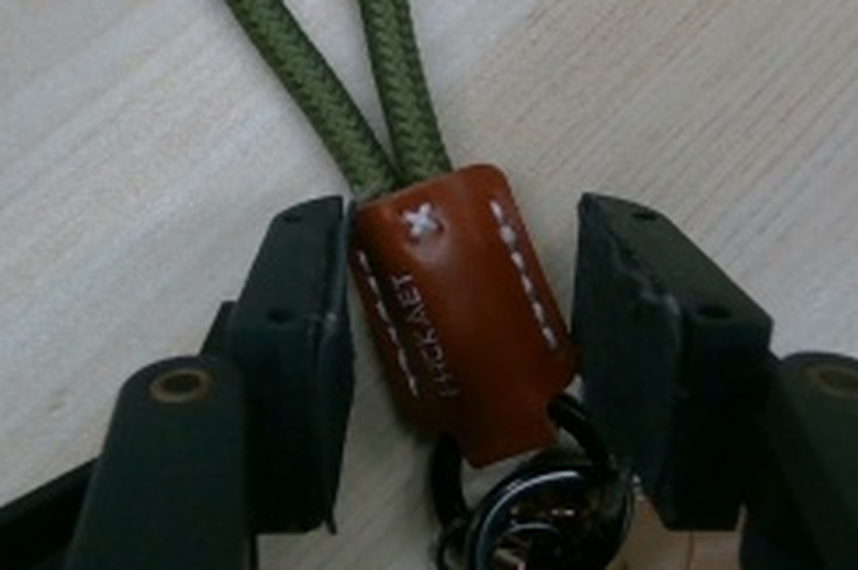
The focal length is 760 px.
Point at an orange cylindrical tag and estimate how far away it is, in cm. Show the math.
Location: (478, 354)
Edges: (413, 185), (514, 454)
Span in pixels = √((514 − 413)² + (454 − 185)²) = 287 px
Real span ≈ 3.6 cm
Distance from the camera = focal length × real span / span in pixels = 760 × 3.6 / 287 = 9.5 cm
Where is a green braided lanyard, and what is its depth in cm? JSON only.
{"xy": [334, 106], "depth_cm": 11.0}
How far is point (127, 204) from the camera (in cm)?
11.1
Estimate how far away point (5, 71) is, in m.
0.112
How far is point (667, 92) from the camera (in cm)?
12.0
